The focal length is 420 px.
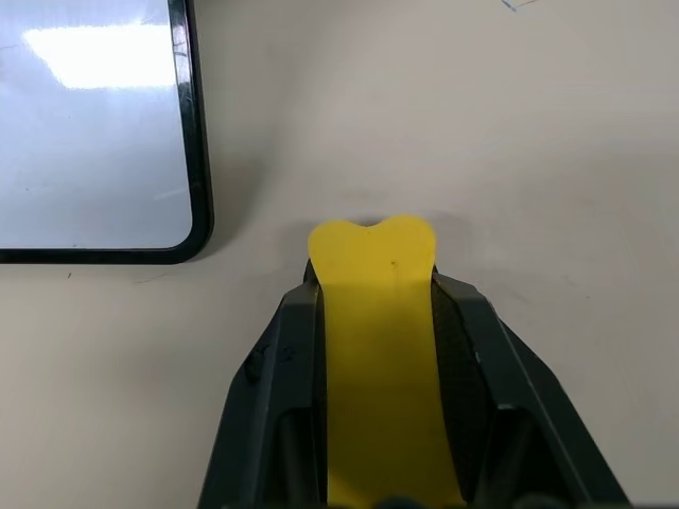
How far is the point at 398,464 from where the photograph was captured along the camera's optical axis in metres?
0.080

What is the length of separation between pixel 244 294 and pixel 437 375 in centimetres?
5.4

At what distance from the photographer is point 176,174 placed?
0.340 ft

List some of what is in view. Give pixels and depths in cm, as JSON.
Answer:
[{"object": "eraser", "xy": [377, 351], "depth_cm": 8.6}]

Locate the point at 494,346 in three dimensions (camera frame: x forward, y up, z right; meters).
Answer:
(0.067, -0.015, 0.026)

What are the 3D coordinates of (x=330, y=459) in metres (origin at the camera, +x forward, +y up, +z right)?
(0.078, -0.038, -0.001)

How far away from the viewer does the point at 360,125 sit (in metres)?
0.110

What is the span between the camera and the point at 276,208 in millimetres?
111

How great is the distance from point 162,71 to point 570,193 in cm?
10.7

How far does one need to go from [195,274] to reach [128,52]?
55 millimetres

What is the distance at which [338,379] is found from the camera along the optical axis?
8.4cm

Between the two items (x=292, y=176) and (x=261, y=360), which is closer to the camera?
(x=261, y=360)

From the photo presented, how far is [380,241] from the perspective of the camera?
0.093 m

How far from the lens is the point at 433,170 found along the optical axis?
111mm

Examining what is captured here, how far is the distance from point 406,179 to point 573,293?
53 millimetres

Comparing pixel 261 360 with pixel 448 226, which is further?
pixel 448 226

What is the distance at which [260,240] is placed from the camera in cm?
11.2
